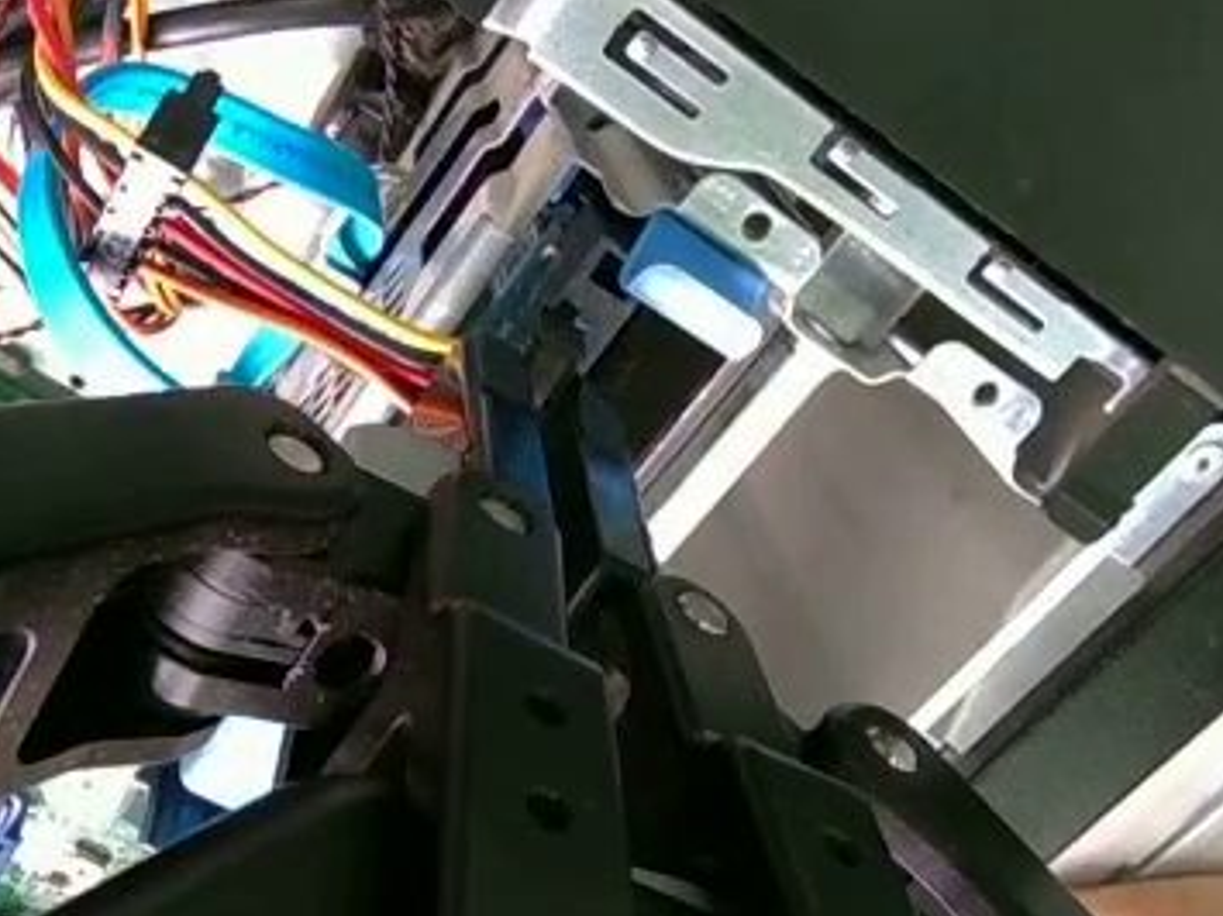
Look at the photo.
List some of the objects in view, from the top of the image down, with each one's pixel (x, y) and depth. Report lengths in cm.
1. blue flat cable: [304, 160]; 19.2 cm
2. blue plastic latch: [676, 270]; 14.7 cm

